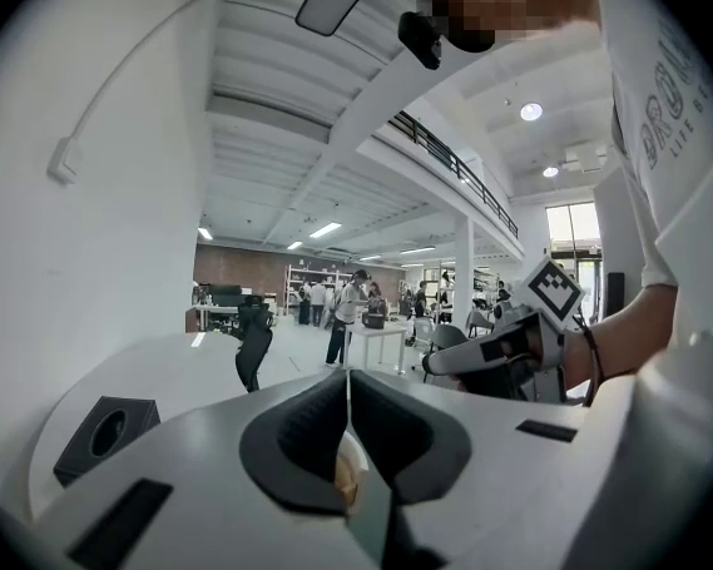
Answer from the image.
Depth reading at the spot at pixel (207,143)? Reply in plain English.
I'd say 1.24 m.

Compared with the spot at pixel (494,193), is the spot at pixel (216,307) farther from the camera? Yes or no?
no

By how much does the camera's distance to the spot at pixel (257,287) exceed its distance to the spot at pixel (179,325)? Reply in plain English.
It's 3.75 m farther away.

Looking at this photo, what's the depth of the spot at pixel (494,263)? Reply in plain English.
The depth is 6.03 m.

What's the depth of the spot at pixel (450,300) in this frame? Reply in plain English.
It's about 3.59 m away.

